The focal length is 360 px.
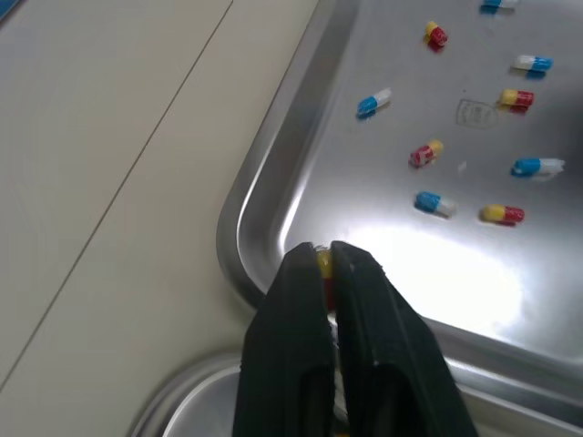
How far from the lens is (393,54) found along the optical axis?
9.25 inches

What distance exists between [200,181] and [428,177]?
0.410ft

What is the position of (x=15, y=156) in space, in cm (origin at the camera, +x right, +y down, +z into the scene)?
(-17.5, -3.8, 22.2)

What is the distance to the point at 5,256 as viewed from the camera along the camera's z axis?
0.193 metres

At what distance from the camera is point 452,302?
0.545 feet

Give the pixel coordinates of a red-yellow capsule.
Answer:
[322,266]

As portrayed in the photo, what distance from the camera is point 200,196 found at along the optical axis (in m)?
0.195

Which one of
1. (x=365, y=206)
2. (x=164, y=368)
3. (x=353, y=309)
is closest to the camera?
(x=353, y=309)

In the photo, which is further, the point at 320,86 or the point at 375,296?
the point at 320,86

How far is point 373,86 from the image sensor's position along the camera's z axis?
0.225m

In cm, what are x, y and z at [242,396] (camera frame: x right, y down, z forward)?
(-0.8, 2.9, 5.8)

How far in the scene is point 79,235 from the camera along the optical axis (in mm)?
194

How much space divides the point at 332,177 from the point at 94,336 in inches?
5.69

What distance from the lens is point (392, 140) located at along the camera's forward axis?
20.7 centimetres

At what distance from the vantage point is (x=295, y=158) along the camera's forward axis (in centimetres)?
19.3

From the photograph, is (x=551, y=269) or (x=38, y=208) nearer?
(x=551, y=269)

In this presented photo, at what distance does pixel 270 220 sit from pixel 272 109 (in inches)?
2.35

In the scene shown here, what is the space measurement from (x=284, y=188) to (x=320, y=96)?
66 mm
